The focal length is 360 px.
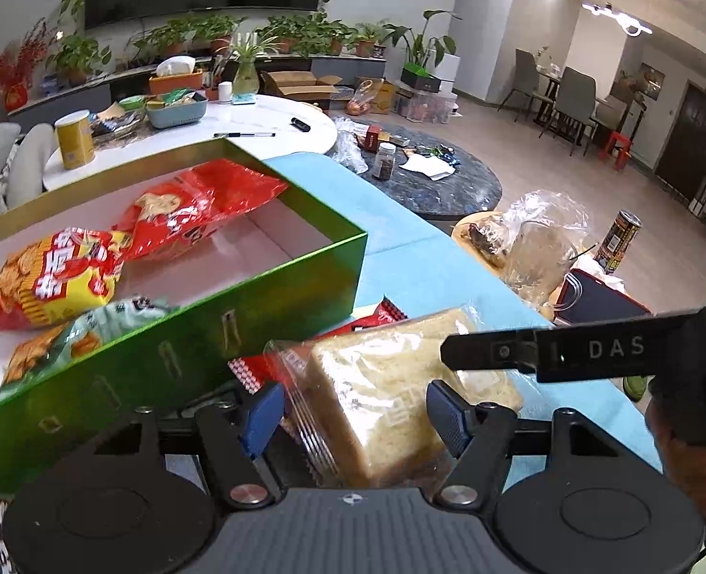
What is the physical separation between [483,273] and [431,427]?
0.217 meters

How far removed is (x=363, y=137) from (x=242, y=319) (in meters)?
0.932

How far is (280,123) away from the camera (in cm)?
83.2

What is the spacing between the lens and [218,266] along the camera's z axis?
270 mm

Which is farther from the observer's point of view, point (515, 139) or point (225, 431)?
point (515, 139)

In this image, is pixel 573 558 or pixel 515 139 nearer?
pixel 573 558

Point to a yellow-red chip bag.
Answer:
(50, 276)

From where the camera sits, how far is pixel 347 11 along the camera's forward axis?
2.138 metres

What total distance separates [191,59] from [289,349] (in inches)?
46.26

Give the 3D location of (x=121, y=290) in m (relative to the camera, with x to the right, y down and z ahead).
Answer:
(-0.178, 0.000, 0.236)

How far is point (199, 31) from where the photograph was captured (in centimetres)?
161.7

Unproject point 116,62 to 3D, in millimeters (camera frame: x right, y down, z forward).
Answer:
(-1400, -1364, 1479)

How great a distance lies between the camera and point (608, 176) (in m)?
3.079

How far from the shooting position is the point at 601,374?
97 mm

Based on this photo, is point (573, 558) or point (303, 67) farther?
point (303, 67)

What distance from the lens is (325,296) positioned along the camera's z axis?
21.8 centimetres

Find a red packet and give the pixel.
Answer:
[386,314]

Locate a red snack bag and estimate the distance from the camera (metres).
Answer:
[194, 209], 0.232 metres

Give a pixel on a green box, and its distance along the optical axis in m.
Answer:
(256, 291), 0.172 m

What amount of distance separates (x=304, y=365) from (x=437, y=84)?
2.727 m

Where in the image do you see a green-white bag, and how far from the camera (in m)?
(65, 334), 0.131 m

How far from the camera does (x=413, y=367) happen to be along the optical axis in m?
0.154
